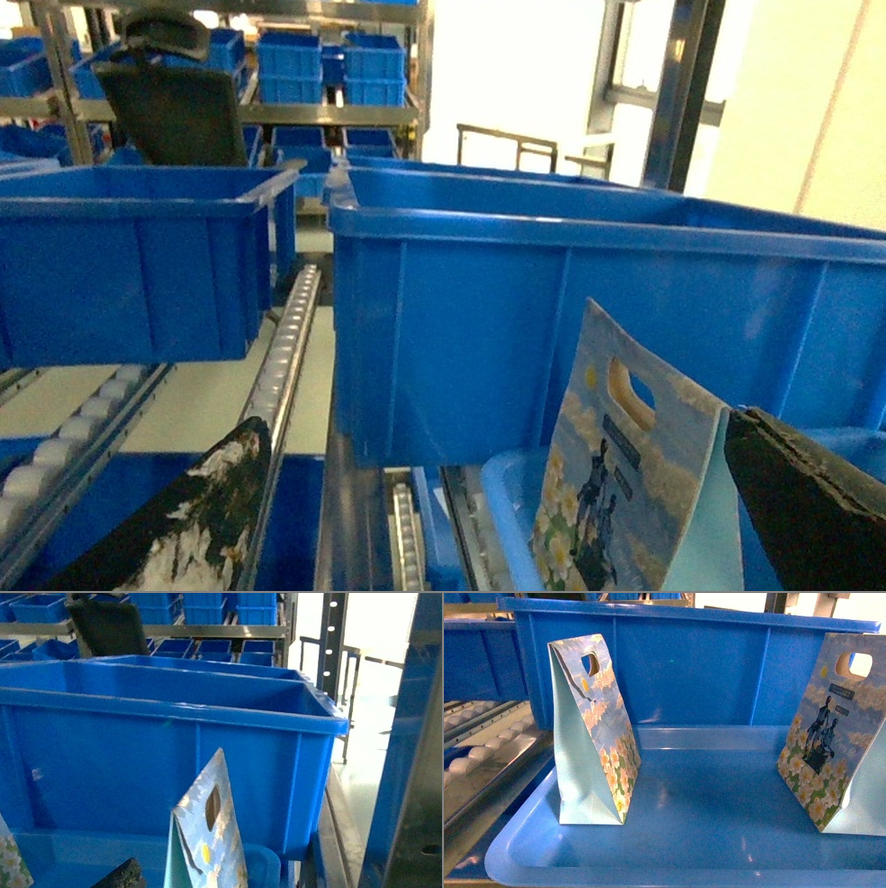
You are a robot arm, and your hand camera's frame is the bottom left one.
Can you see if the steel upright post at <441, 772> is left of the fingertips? No
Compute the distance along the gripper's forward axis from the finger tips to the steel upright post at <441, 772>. The steel upright post at <441, 772> is 0.097 m ahead.
